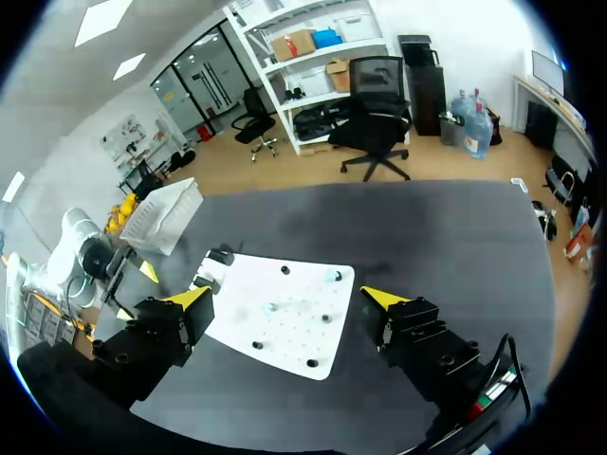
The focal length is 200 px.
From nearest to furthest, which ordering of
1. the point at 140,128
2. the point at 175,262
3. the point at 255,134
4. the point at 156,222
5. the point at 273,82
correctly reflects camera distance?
the point at 175,262 < the point at 156,222 < the point at 273,82 < the point at 255,134 < the point at 140,128

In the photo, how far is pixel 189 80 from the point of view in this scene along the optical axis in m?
3.136

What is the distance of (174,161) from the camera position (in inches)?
141.82

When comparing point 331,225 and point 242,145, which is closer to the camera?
point 331,225

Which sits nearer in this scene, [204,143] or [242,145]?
[242,145]

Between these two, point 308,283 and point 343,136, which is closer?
point 308,283

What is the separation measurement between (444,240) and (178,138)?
211.45 inches

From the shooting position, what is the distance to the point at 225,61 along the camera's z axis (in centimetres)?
279.2

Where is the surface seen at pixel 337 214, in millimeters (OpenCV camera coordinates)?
(79, -11, 347)

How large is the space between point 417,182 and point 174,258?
584mm

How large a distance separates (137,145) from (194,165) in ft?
5.810

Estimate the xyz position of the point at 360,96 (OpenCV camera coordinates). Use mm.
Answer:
(532, -968, 1275)

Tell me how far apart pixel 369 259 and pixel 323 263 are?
0.223 ft

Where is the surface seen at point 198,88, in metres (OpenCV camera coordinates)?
(-2.023, -2.869, 3.309)

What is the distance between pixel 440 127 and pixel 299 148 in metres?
1.481

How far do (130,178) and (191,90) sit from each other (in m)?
2.321

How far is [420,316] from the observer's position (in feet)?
0.203

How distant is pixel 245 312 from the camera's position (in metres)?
0.279

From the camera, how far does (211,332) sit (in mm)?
273

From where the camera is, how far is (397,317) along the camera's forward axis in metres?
0.064

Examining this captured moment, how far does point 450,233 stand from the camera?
23.2cm

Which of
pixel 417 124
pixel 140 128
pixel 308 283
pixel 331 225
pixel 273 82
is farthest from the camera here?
pixel 140 128

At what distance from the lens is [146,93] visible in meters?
3.094
